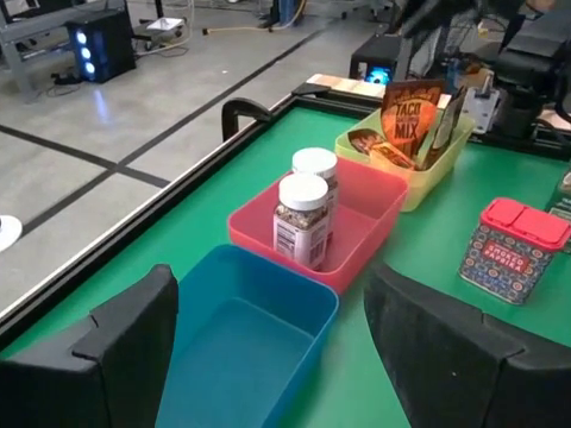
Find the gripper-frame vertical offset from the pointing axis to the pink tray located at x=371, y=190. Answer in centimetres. It's 8.3 cm down in the gripper's frame.
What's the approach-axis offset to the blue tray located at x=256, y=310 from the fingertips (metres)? 0.257 m forward.
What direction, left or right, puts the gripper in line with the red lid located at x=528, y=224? Right, that's it.
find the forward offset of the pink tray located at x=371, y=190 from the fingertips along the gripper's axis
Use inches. 15.5 in along the approach axis.
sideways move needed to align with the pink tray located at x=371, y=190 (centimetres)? Approximately 16.9 cm to the right.
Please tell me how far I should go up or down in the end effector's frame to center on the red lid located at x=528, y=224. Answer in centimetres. It's 7.8 cm down.
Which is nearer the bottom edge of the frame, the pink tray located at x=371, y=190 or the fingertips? The fingertips are nearer the bottom of the frame than the pink tray located at x=371, y=190.
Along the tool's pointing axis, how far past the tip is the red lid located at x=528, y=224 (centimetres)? Around 25.6 cm to go.
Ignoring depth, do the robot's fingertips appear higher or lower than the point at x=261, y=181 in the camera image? In the camera image, the robot's fingertips appear lower than the point at x=261, y=181.
